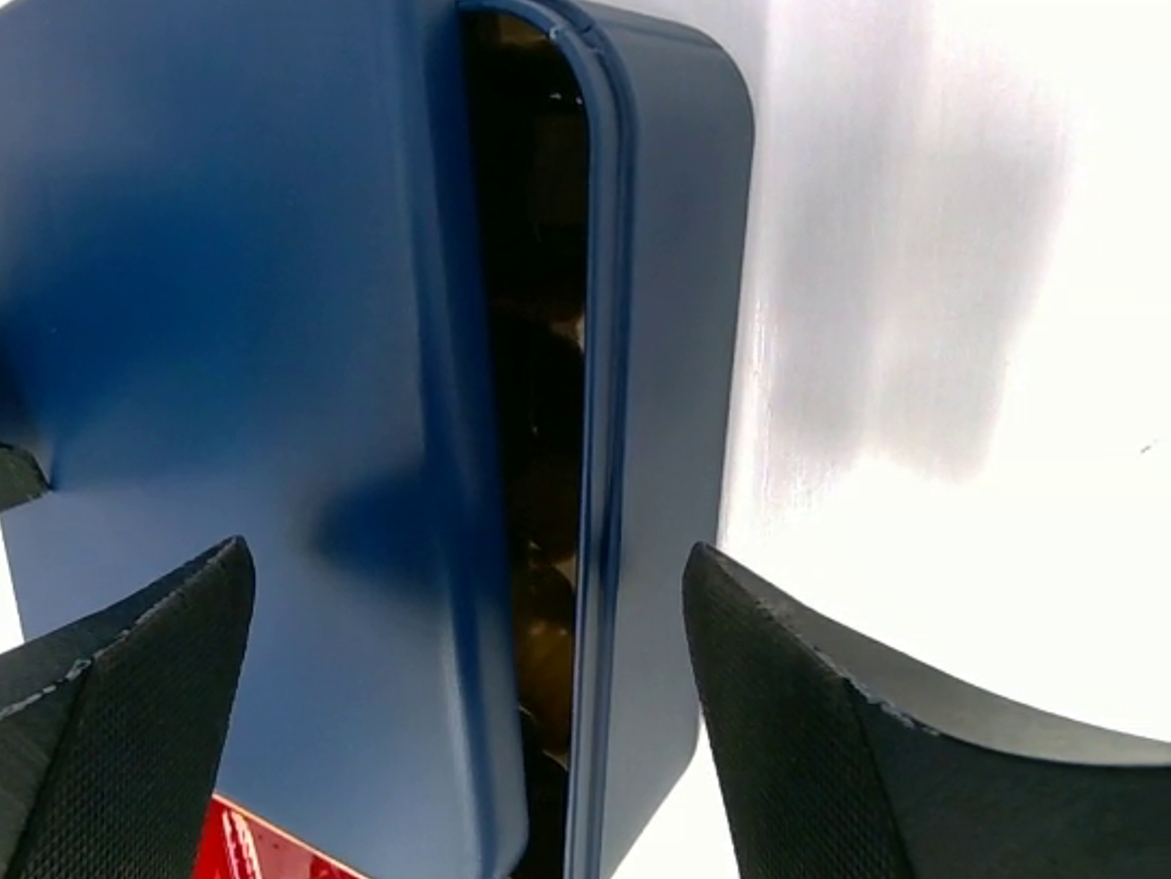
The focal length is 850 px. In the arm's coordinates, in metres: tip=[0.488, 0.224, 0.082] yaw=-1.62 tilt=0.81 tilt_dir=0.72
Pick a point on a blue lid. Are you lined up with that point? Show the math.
Blue lid: pixel (198, 148)
Going straight down, the gripper lands at: (465, 562)
Gap right in the picture ≈ -0.050 m
Gap up in the picture ≈ 0.069 m
Picture right, in the arm's axes = (cos(yaw), sin(yaw)) = (cos(-1.62), sin(-1.62)) = (-0.049, -0.999)
Picture up, in the arm's axes = (-sin(yaw), cos(yaw)) = (0.999, -0.049)
Move = gap right * picture right + gap up * picture up = -0.050 * (-0.049, -0.999) + 0.069 * (0.999, -0.049) = (0.071, 0.047) m
Goal = tip + move = (0.488, 0.224) + (0.071, 0.047) = (0.559, 0.271) m
Length of the move = sqrt(0.071^2 + 0.047^2) = 0.085 m
Lined up (within 0.02 m)? 0.085 >= 0.02, so no
